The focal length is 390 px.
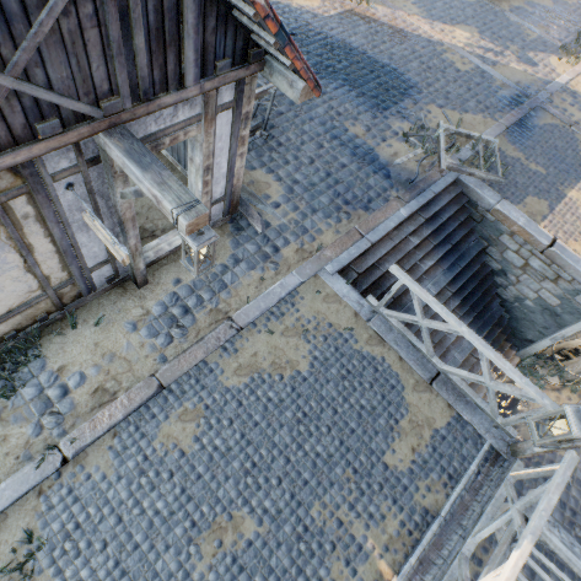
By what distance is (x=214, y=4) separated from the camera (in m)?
3.59

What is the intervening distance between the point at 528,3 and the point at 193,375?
61.0 feet

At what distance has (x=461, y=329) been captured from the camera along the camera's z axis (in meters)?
5.64

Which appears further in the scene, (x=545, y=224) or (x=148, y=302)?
(x=545, y=224)

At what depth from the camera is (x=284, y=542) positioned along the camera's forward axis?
4889 mm

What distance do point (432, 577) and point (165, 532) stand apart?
11.0 feet

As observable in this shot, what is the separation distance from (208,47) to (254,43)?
613 mm

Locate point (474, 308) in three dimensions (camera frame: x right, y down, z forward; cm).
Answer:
(442, 45, 975)

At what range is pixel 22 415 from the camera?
4914mm

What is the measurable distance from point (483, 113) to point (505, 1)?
774 centimetres

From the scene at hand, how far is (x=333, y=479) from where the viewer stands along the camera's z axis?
5379 millimetres

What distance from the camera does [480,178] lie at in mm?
9218

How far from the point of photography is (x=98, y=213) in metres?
4.71

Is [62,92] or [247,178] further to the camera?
[247,178]

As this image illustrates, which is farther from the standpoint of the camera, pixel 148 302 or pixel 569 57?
pixel 569 57

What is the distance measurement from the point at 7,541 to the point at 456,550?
543 centimetres

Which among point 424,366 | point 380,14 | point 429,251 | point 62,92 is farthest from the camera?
point 380,14

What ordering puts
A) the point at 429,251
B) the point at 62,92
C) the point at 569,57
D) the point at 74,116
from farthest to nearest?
1. the point at 569,57
2. the point at 429,251
3. the point at 74,116
4. the point at 62,92

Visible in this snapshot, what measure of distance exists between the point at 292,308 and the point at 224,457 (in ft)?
8.30

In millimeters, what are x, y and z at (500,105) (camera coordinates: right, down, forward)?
(5758, -5107, 11176)

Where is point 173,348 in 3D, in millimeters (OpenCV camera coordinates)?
(-1756, 868, 5793)

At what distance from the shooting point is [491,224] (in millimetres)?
9394

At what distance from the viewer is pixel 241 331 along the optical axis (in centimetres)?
617
